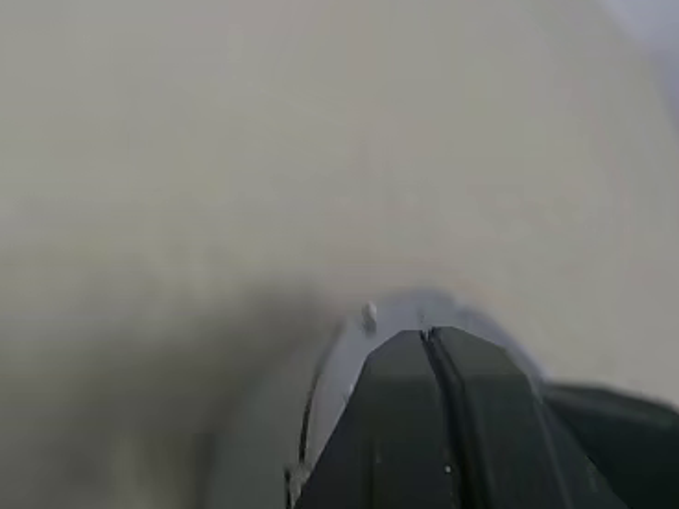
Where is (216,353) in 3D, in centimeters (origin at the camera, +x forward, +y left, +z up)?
(14.4, 2.4, -2.0)

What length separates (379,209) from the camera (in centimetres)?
21.7

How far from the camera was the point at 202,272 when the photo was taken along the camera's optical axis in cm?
15.2

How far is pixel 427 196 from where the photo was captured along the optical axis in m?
0.24

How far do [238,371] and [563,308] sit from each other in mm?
181

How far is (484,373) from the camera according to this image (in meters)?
0.08

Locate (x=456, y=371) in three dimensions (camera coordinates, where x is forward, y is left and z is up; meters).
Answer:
(0.078, -0.013, -0.013)

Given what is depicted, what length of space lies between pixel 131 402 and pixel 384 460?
0.239 feet

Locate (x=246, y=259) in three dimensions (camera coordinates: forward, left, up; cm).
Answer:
(16.3, 2.1, -0.1)

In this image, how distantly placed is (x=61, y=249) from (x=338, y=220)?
8.5 centimetres

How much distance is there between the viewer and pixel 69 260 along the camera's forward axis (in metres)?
0.13

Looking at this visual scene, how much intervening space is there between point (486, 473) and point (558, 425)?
0.01 metres

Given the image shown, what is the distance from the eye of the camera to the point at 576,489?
63 mm

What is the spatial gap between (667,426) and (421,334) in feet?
0.27

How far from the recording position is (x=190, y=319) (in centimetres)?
14.4

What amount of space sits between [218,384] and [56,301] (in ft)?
0.11

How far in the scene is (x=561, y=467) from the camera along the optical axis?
64mm

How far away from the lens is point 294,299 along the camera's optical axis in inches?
6.67
